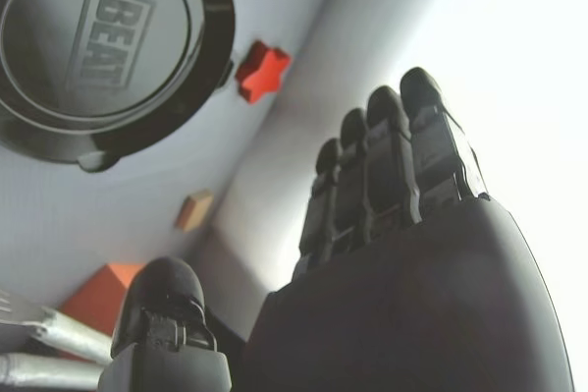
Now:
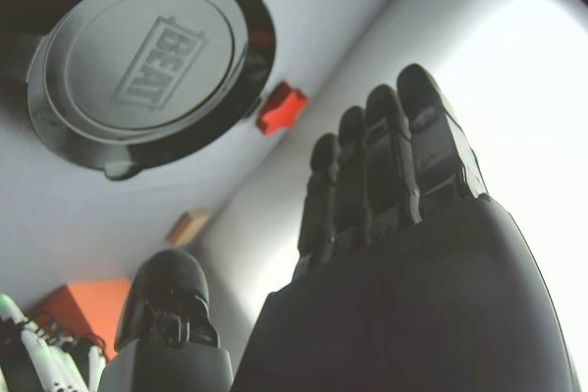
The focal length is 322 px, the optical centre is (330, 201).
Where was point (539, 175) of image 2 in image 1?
[557, 105]
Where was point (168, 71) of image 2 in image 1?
[119, 45]
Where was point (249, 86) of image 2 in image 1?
[217, 53]
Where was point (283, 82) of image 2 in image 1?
[257, 40]
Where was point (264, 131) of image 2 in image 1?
[248, 99]
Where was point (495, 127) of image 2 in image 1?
[501, 57]
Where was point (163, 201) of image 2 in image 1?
[159, 188]
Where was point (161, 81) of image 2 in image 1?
[115, 57]
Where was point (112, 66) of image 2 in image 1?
[53, 47]
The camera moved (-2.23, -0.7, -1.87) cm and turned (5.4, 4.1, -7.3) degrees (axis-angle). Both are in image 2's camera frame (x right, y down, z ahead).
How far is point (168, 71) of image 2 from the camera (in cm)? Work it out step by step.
Match in image 1: (119, 45)
Lens distortion: small
With the camera's turn undone = (119, 45) rotated by (-5.4, -4.1, 7.3) degrees = (115, 48)
Parallax in x = 115 - 168 = -53 px
Pixels from centre = 115 - 330 = -215 px
Depth = (focal length · move right - pixels from centre · move ahead) / parallax = (322 · (-2.23) - (-215) · (-1.87)) / (-53) = (-718.06 - 402.05) / (-53) = -1120.11 / (-53) = 21.1 cm
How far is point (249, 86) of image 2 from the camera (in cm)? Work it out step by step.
Match in image 1: (217, 53)
Lens distortion: small
With the camera's turn undone = (217, 53) rotated by (-5.4, -4.1, 7.3) degrees = (213, 71)
Parallax in x = 213 - 249 = -36 px
Pixels from centre = 213 - 330 = -117 px
Depth = (focal length · move right - pixels from centre · move ahead) / parallax = (322 · (-2.23) - (-117) · (-1.87)) / (-36) = (-718.06 - 218.79) / (-36) = -936.85 / (-36) = 26.0 cm
